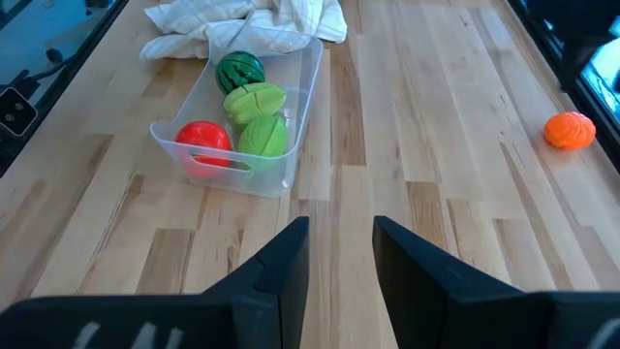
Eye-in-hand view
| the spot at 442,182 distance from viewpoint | 367 mm |
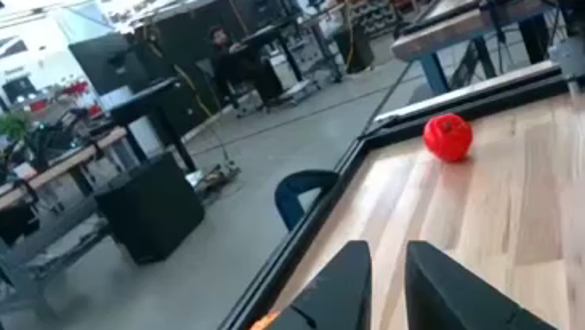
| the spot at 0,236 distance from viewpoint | 3158 mm |
